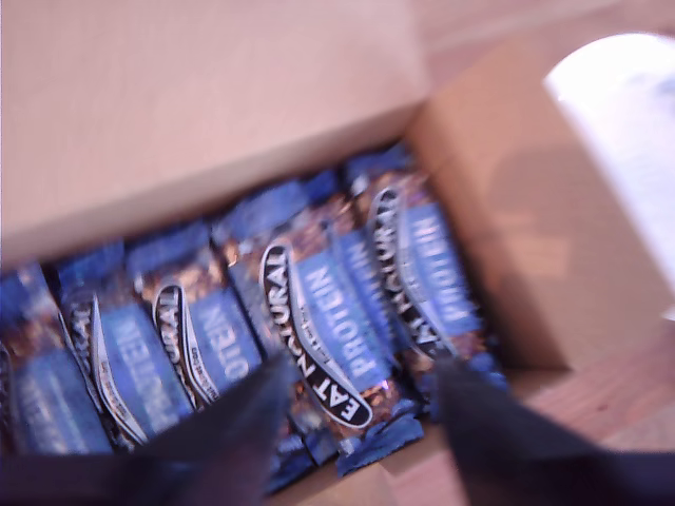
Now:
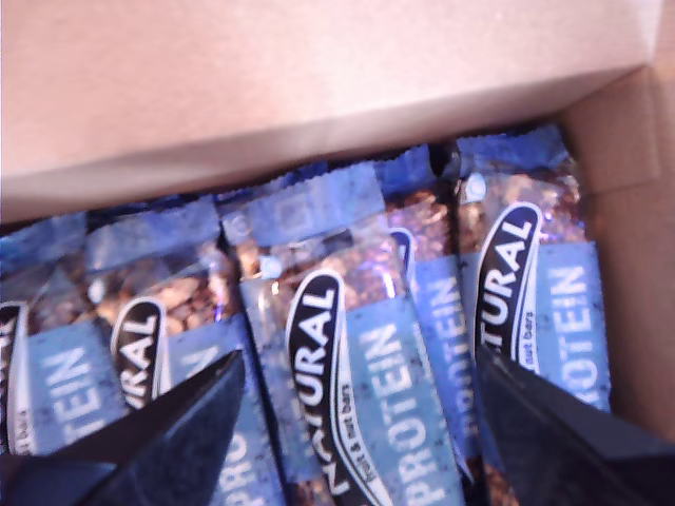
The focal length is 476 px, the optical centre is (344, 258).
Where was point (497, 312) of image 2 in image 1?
[385, 252]
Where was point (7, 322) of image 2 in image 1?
[87, 310]
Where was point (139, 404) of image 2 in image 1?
[175, 350]
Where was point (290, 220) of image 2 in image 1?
[252, 222]
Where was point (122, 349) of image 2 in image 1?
[160, 317]
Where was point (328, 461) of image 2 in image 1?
[299, 355]
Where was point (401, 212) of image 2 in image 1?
[322, 209]
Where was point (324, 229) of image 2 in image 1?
[273, 222]
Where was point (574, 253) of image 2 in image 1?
[424, 210]
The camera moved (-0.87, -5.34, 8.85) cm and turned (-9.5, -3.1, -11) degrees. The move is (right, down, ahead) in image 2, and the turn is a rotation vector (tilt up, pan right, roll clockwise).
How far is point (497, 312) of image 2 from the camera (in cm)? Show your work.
Match in image 1: (385, 252)
Lens distortion: small
Corrected for the turn = (385, 252) rotated by (9.5, 3.1, 11) degrees = (420, 183)
Parallax in y = 183 - 312 = -129 px
Pixels from centre = 183 - 258 = -75 px
Depth = (focal length * move down - pixels from centre * move ahead) / parallax = (476 * (-5.34) - (-75) * 8.85) / (-129) = (-2541.84 - (-663.75)) / (-129) = -1878.09 / (-129) = 14.6 cm
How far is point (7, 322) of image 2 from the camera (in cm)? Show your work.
Match in image 1: (87, 310)
Lens distortion: small
Corrected for the turn = (87, 310) rotated by (9.5, 3.1, 11) degrees = (121, 185)
Parallax in y = 185 - 322 = -137 px
Pixels from centre = 185 - 258 = -73 px
Depth = (focal length * move down - pixels from centre * move ahead) / parallax = (476 * (-5.34) - (-73) * 8.85) / (-137) = (-2541.84 - (-646.05)) / (-137) = -1895.79 / (-137) = 13.8 cm
